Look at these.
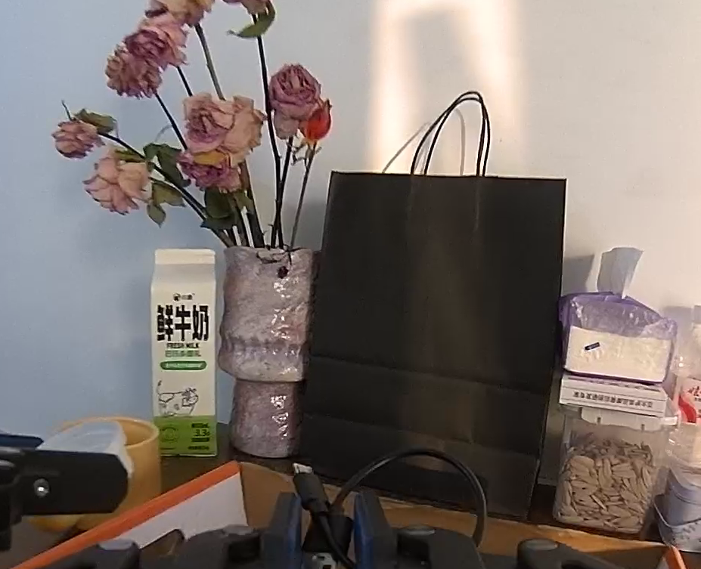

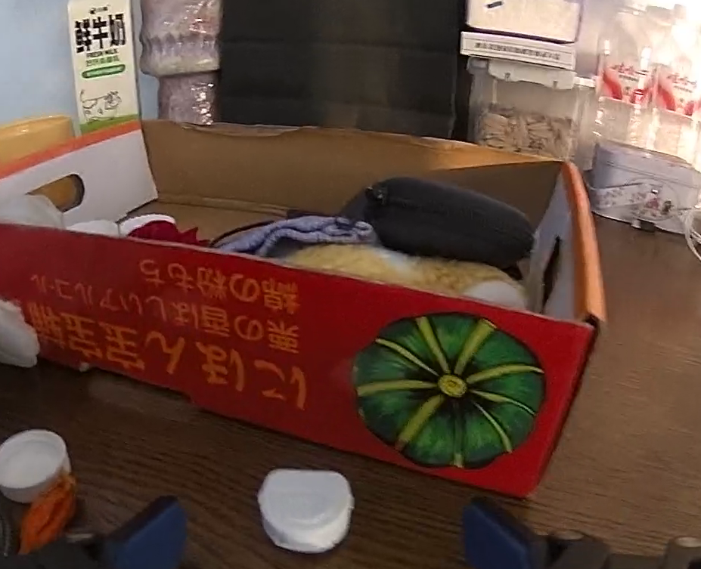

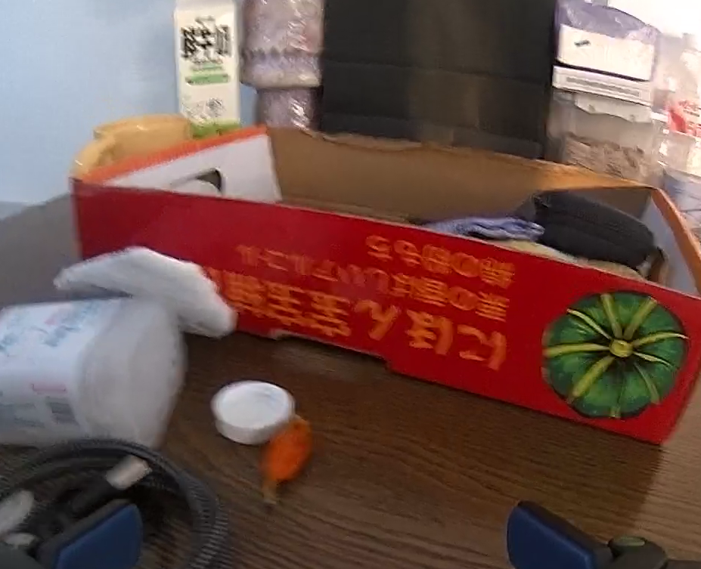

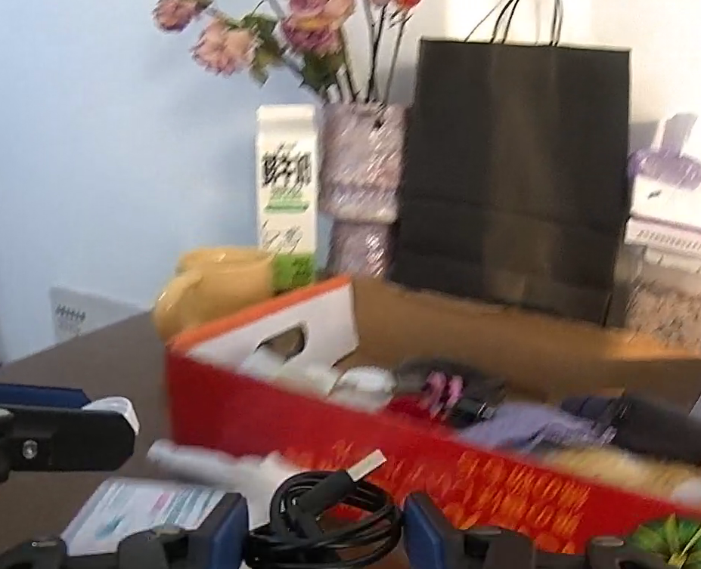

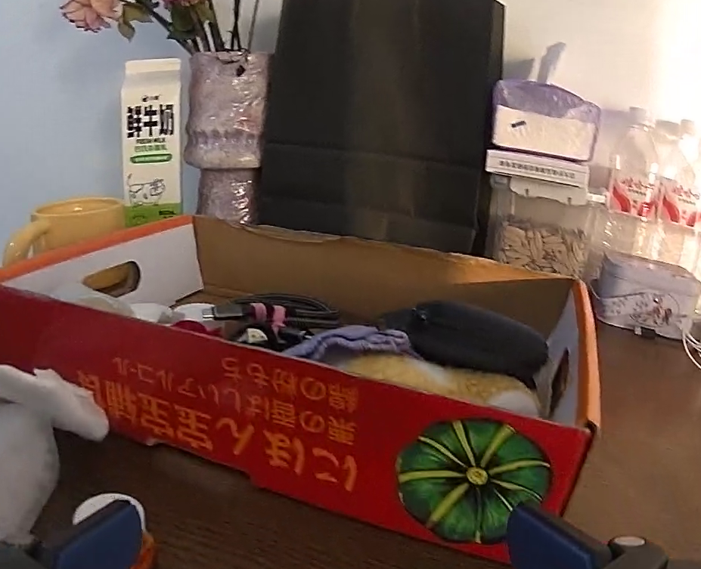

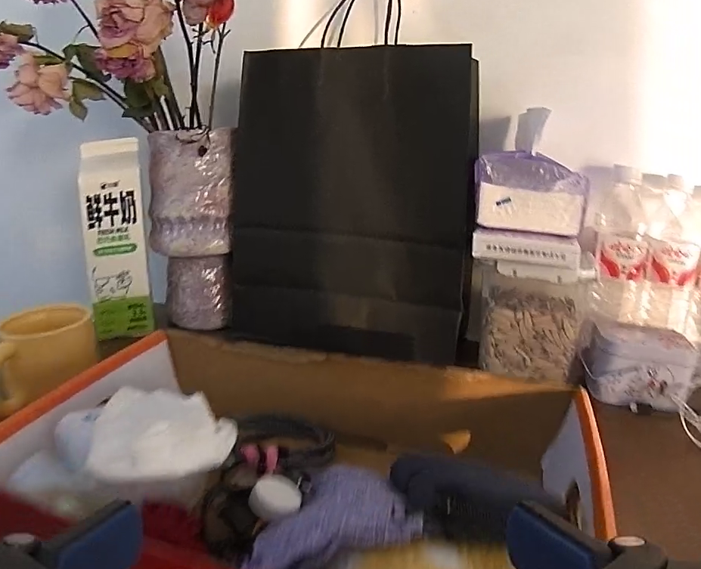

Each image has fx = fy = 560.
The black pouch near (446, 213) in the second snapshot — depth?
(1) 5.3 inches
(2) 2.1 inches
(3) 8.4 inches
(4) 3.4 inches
3
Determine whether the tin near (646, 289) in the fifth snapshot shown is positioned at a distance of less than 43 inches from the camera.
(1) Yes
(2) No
1
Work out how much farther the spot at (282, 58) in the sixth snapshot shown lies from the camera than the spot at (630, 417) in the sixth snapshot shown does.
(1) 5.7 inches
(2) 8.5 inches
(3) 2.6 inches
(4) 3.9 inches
4
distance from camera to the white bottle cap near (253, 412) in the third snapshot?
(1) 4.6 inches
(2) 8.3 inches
2
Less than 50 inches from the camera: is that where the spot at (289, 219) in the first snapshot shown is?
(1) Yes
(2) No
1
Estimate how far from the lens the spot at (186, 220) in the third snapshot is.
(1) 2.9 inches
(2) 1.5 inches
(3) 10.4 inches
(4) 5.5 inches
3
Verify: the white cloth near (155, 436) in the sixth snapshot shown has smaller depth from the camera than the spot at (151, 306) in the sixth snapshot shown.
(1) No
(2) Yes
2
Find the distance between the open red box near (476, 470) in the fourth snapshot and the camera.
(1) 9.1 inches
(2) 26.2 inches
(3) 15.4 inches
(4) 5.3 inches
1
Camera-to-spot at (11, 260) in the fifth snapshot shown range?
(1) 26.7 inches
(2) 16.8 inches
2
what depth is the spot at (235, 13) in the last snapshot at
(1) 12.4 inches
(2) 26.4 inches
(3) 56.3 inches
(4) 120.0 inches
2
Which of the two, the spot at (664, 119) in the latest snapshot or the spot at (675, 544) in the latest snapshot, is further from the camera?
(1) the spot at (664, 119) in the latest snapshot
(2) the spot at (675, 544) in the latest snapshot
1
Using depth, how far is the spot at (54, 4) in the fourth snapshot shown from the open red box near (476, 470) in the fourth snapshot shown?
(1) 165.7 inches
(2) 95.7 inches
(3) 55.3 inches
3
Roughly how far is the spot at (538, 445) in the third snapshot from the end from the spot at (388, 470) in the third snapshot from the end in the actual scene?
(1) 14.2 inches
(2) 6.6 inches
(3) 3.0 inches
3
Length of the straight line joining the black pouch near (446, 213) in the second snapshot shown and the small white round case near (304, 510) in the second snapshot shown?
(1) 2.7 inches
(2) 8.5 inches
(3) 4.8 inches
3
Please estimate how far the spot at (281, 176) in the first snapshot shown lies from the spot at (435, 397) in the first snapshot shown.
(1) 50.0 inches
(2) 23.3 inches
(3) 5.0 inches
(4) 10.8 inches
4
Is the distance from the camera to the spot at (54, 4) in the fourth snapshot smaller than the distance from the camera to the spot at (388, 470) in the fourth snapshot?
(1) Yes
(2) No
2
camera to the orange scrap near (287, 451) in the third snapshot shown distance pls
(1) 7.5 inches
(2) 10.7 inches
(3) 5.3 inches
1
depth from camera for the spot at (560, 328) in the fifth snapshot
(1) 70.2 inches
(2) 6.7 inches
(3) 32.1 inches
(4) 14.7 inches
4
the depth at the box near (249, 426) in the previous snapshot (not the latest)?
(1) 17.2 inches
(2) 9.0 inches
2
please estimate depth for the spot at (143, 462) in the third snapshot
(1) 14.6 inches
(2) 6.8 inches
2
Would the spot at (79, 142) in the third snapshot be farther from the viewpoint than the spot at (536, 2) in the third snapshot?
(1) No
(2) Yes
2
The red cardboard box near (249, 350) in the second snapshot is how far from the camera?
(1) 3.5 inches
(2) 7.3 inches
2
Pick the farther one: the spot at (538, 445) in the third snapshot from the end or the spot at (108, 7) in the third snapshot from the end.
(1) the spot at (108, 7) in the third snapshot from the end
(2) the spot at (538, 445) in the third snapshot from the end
1
